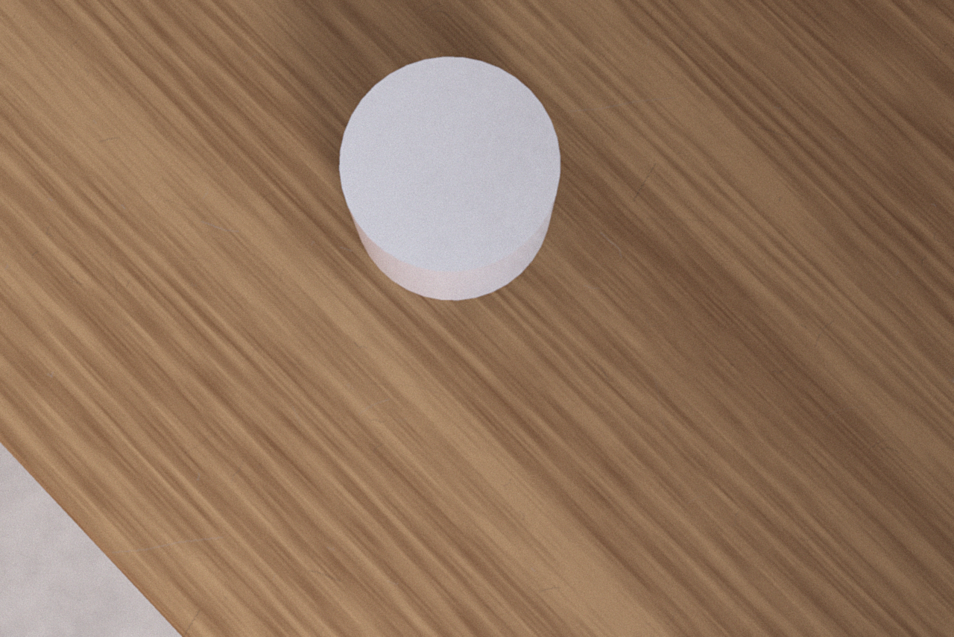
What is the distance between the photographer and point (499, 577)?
37.3 cm

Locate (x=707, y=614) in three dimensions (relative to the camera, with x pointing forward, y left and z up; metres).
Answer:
(0.371, -0.061, -0.078)

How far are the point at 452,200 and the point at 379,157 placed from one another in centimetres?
2.1

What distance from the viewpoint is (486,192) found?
1.133ft

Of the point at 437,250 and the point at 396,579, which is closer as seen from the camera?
the point at 437,250

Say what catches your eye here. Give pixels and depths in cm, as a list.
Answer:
- cylinder [450, 176]: 34.6 cm

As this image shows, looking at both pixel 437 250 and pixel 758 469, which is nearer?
pixel 437 250

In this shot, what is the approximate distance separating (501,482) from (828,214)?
11.6 cm

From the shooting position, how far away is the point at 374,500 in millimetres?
376

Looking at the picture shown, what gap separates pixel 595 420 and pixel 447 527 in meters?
0.049

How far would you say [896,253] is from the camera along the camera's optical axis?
38.6 cm

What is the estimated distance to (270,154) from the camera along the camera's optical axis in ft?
1.279

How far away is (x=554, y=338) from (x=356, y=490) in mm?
67

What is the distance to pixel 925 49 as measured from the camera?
395 mm

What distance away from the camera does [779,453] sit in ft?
1.240

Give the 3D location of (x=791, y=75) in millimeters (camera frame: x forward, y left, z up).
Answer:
(394, -88, 68)

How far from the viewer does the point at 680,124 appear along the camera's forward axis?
0.392 meters
